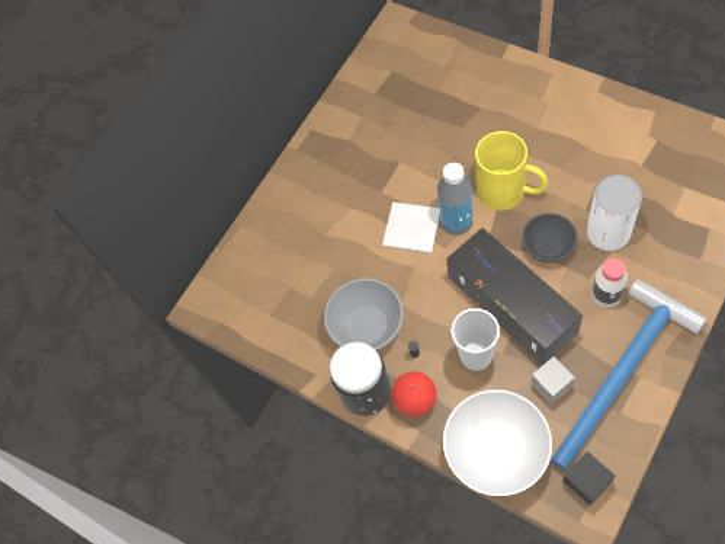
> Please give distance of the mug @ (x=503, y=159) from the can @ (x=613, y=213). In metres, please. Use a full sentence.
The vector from the mug @ (x=503, y=159) to the can @ (x=613, y=213) has a length of 0.2 m.
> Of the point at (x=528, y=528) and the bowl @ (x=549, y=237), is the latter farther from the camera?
No.
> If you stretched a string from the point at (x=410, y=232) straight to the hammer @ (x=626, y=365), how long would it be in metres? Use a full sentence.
In the real scene, the point at (x=410, y=232) and the hammer @ (x=626, y=365) are separated by 0.4 m, point to point.
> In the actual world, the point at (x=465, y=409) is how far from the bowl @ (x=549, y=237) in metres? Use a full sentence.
The straight-line distance between the point at (x=465, y=409) and the bowl @ (x=549, y=237) is 0.3 m.
